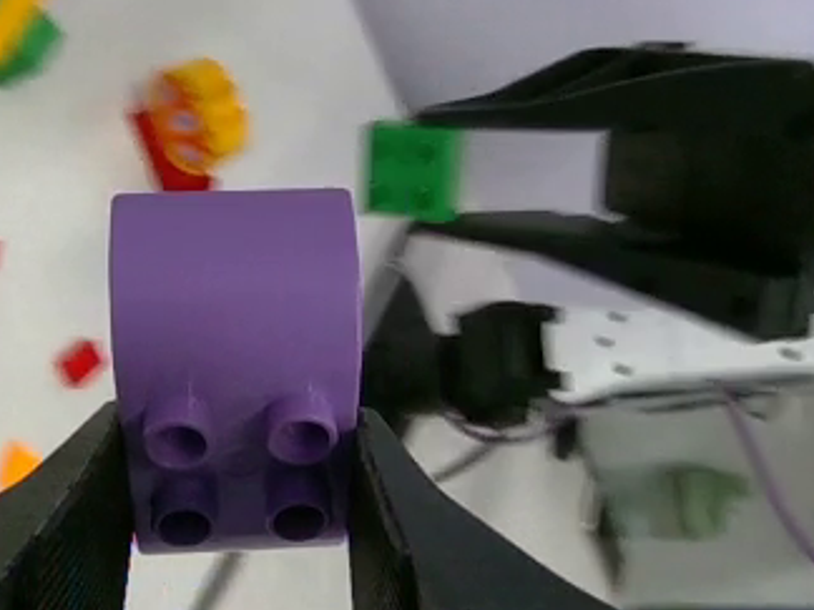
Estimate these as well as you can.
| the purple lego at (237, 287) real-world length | 5 centimeters |
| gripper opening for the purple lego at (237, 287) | 3 centimeters |
